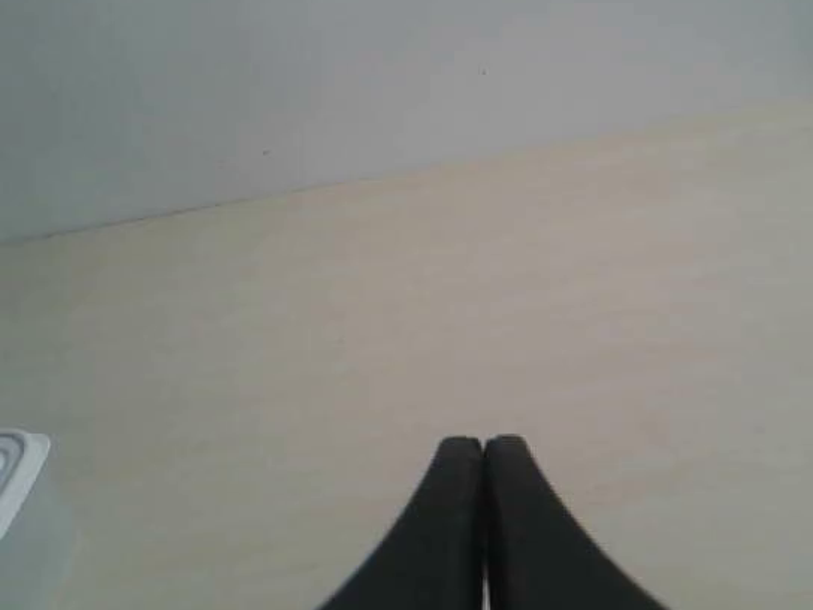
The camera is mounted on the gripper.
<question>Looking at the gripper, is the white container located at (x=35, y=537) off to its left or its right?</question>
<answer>left</answer>
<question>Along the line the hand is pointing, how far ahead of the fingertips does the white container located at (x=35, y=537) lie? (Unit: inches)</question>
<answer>about 7.4 in</answer>
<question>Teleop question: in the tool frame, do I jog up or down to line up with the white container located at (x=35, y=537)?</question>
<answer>down</answer>
